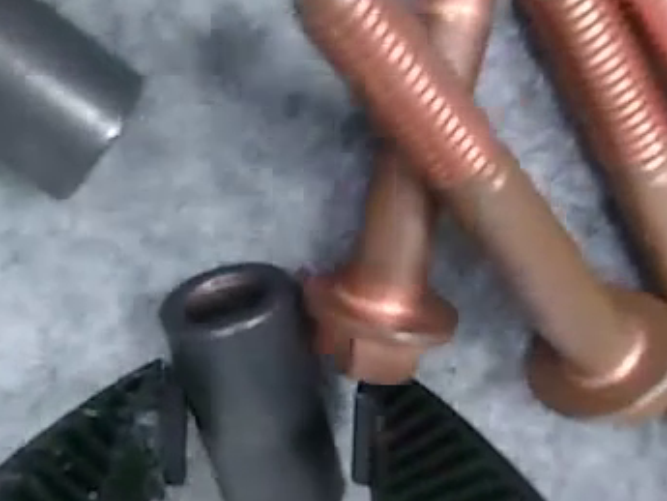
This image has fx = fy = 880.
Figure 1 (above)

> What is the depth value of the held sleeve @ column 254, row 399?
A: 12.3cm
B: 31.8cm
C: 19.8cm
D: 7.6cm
A
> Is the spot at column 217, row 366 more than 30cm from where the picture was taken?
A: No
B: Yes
A
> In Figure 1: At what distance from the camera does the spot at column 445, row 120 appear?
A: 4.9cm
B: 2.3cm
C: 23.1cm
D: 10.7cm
D
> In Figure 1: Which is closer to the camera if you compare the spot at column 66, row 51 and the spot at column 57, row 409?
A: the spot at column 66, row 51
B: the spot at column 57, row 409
A
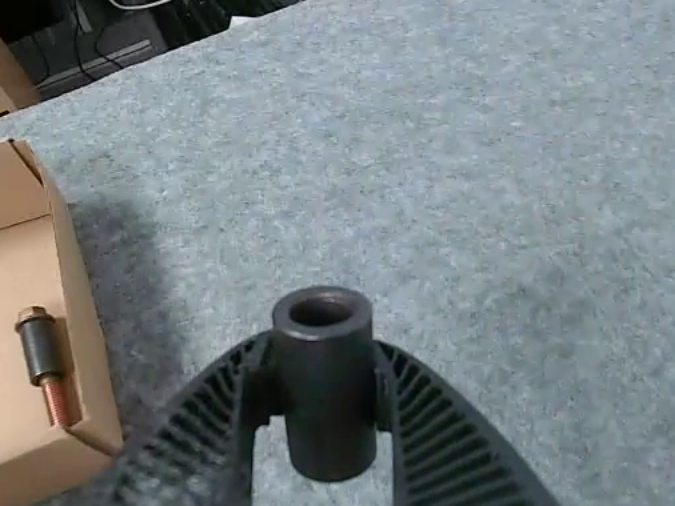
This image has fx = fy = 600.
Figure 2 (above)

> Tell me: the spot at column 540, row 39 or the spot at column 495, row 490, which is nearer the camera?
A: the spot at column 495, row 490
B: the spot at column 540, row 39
A
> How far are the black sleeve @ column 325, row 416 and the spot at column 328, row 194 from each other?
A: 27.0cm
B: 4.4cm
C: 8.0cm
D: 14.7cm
A
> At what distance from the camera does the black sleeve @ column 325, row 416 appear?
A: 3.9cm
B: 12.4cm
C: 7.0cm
B
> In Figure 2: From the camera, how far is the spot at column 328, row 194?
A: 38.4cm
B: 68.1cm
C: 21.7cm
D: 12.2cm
A
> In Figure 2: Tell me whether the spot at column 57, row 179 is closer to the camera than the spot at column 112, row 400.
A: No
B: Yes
A
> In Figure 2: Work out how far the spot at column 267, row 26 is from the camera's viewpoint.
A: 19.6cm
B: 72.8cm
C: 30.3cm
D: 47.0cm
D
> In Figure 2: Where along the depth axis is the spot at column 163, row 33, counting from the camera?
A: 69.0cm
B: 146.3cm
B
